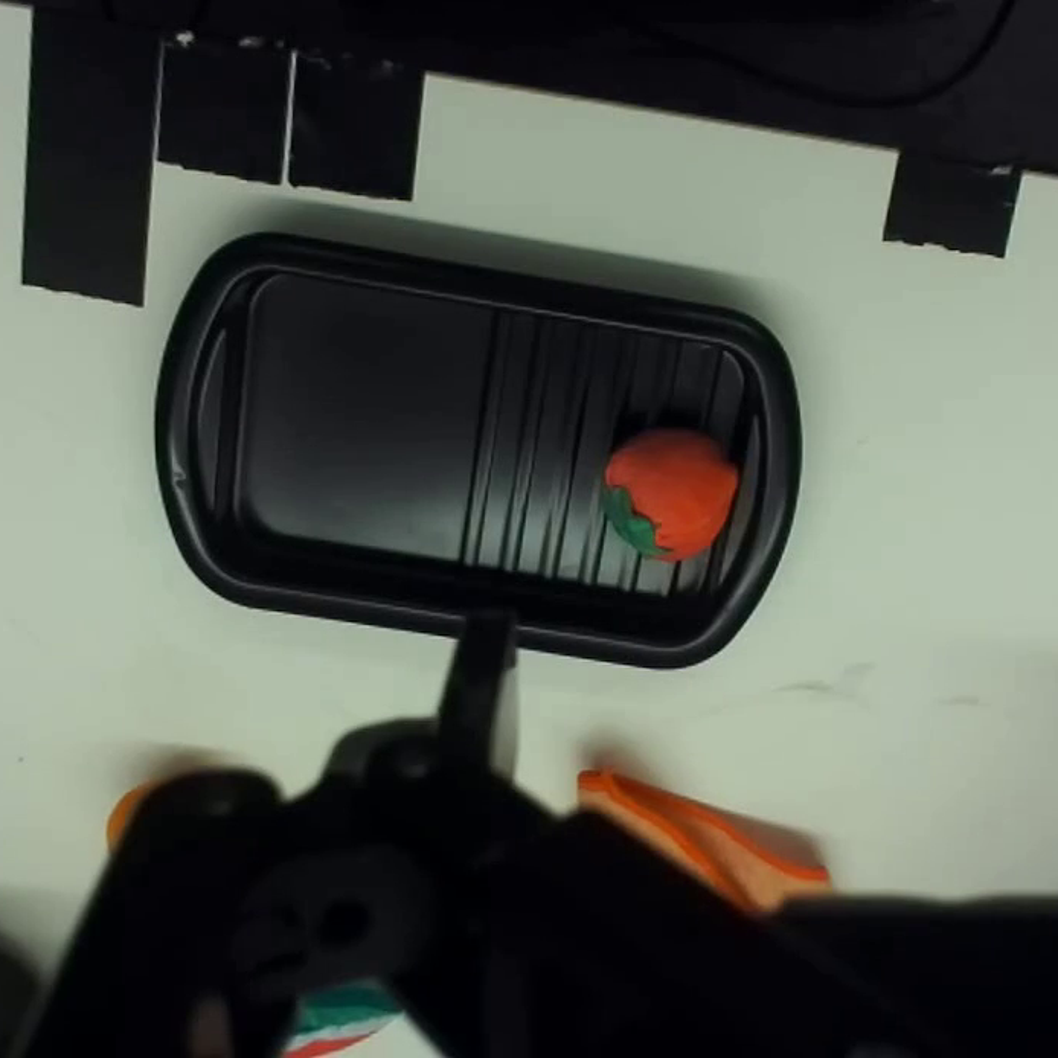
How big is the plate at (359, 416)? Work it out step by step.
Actual size ≈ 25.8 cm
Opposite edges: (156, 402), (795, 509)
Apparent size = √((795 - 156)² + (509 - 402)²) = 648 px
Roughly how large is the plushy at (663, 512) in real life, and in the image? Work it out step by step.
Actual size ≈ 5.2 cm
Opposite edges: (653, 558), (682, 429)
Apparent size = √((682 - 653)² + (558 - 429)²) = 132 px
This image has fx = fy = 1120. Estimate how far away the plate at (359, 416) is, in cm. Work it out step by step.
Depth = focal length × actual size / apparent size = 1120 × 25.8 / 648 = 44.6 cm
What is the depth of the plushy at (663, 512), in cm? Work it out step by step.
Depth = focal length × actual size / apparent size = 1120 × 5.2 / 132 = 44.1 cm
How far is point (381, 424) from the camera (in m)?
0.475
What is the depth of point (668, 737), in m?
0.514
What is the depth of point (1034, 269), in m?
0.451
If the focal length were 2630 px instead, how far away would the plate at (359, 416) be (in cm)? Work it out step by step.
Depth = focal length × actual size / apparent size = 2630 × 25.8 / 648 = 104.7 cm
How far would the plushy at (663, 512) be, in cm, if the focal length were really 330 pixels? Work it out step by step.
Depth = focal length × actual size / apparent size = 330 × 5.2 / 132 = 13.0 cm
